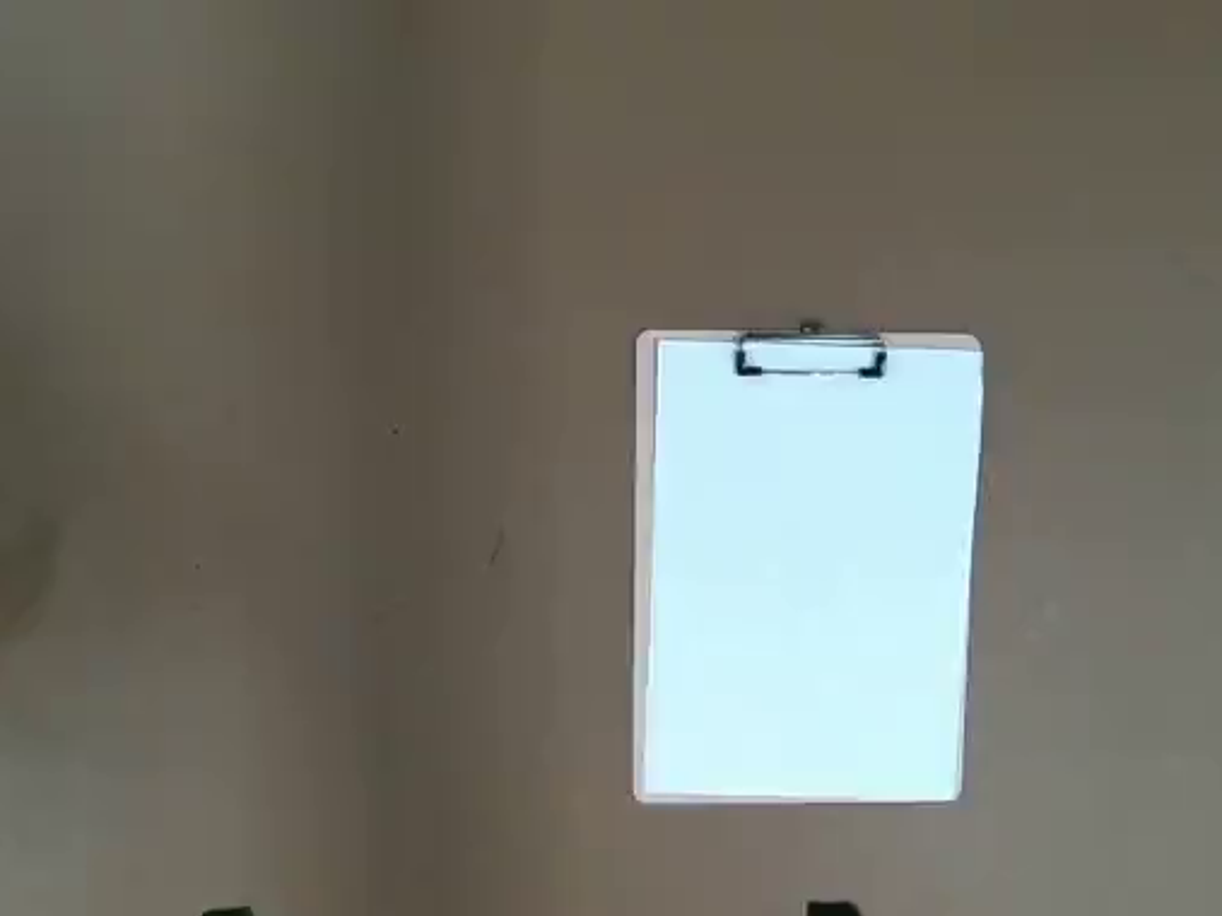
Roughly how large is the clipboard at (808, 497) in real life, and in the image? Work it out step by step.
Actual size ≈ 31.4 cm
Endpoints: (805, 800), (810, 323)
Size in pixels = √((810 − 805)² + (800 − 323)²) = 477 px
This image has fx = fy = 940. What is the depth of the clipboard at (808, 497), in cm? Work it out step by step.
Distance = focal length × actual size / size in pixels = 940 × 31.4 / 477 = 61.9 cm
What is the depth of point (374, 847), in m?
0.623
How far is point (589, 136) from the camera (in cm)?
58.4
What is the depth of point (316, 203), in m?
0.585
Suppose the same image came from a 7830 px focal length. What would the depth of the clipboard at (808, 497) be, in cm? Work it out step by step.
Distance = focal length × actual size / size in pixels = 7830 × 31.4 / 477 = 515.4 cm
